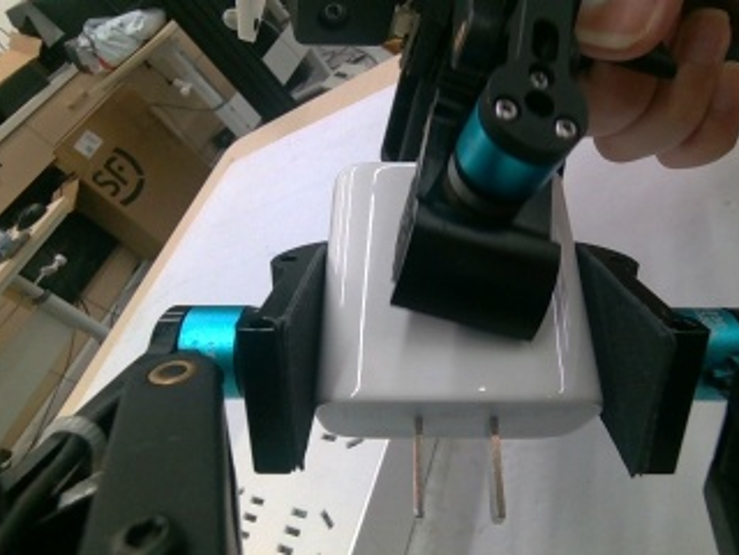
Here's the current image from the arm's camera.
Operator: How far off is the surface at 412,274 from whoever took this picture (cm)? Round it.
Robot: 9
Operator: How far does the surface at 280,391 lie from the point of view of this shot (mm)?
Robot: 76
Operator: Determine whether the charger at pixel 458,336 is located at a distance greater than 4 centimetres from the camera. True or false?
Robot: True
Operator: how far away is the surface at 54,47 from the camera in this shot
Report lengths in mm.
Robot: 2359
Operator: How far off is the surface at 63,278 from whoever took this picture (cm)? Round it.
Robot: 234
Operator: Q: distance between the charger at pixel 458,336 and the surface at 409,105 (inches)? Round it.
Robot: 3
